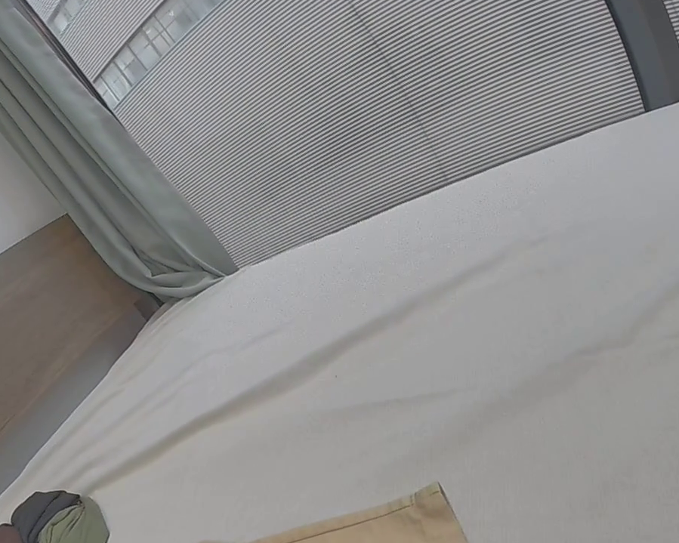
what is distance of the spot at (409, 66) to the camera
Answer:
39.0 inches.
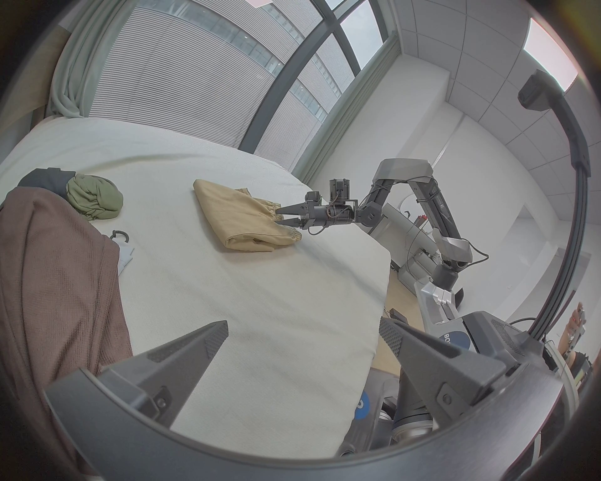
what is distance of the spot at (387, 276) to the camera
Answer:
28.9 inches.
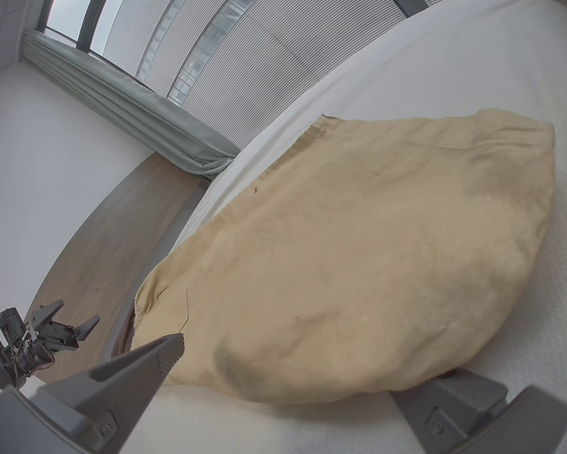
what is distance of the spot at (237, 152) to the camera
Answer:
46.7 inches.
